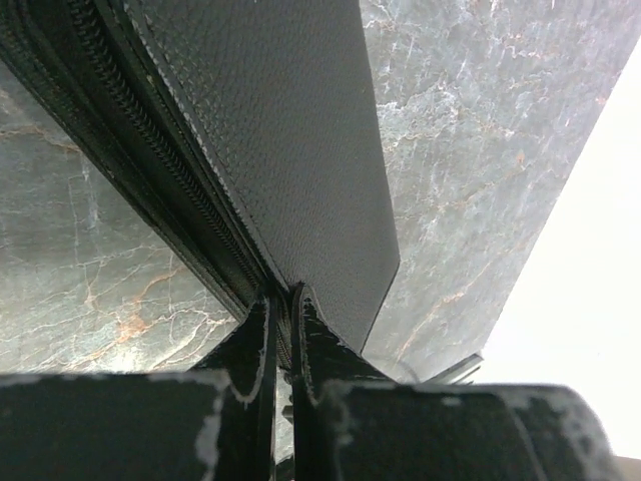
[request] Would the gripper have to move left or right to meet the black grained pouch?
[reply] left
[request] What's the approach-axis offset to the black grained pouch from the fingertips? (Unit: centimeters)
[reply] 2.5 cm
